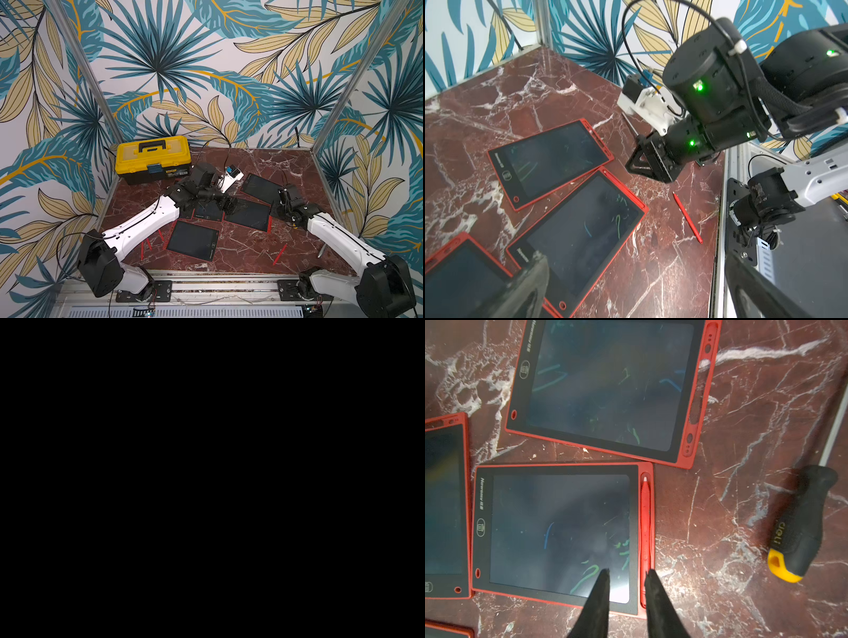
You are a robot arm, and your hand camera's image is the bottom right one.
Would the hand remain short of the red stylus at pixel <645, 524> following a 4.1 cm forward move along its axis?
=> yep
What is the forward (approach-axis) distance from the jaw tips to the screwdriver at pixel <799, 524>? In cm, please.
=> approx. 4.4 cm
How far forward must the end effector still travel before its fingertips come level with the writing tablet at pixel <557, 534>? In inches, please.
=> approx. 3.5 in
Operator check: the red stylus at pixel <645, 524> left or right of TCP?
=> right
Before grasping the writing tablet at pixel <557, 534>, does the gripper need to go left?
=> yep
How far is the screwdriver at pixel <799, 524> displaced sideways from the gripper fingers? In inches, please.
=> 5.2 in right
